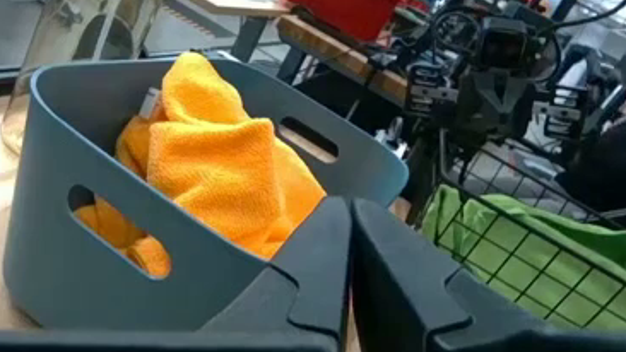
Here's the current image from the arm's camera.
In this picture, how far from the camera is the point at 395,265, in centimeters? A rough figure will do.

8

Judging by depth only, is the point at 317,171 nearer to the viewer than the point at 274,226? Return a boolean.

false

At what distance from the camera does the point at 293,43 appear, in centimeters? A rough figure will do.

191

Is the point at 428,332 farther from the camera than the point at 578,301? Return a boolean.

false

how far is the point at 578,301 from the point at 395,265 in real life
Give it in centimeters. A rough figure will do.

49

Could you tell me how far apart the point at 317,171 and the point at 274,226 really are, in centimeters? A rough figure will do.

18

